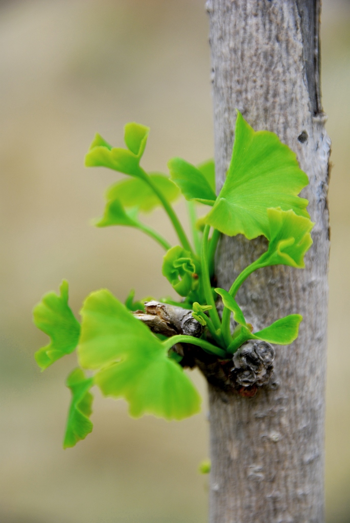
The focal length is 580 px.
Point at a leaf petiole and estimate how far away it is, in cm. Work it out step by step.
Position in the image: (208, 281)
Edge pixels: (205, 225), (217, 330)
Apparent size = sqrt((217 - 205)^2 + (330 - 225)^2) = 106 px
Physical size ≈ 2.7 cm
Depth = focal length * physical size / apparent size = 580 * 2.7 / 106 = 14.8 cm
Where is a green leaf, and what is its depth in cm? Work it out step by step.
Position in the image: (132, 361)
Edge pixels: (83, 306), (183, 417)
Apparent size = sqrt((183 - 83)^2 + (417 - 306)^2) = 149 px
Physical size ≈ 3.2 cm
Depth = focal length * physical size / apparent size = 580 * 3.2 / 149 = 12.5 cm
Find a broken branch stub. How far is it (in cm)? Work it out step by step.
Position in the image: (169, 319)
Edge pixels: (136, 310), (202, 329)
Apparent size = sqrt((202 - 136)^2 + (329 - 310)^2) = 69 px
Physical size ≈ 1.8 cm
Depth = focal length * physical size / apparent size = 580 * 1.8 / 69 = 15.1 cm
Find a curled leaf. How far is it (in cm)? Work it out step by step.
Position in the image: (257, 183)
Edge pixels: (237, 234), (275, 134)
Apparent size = sqrt((275 - 237)^2 + (234 - 134)^2) = 107 px
Physical size ≈ 2.6 cm
Depth = focal length * physical size / apparent size = 580 * 2.6 / 107 = 14.1 cm
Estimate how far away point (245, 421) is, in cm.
16.4
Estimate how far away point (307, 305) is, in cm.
16.1
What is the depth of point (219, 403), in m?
0.168
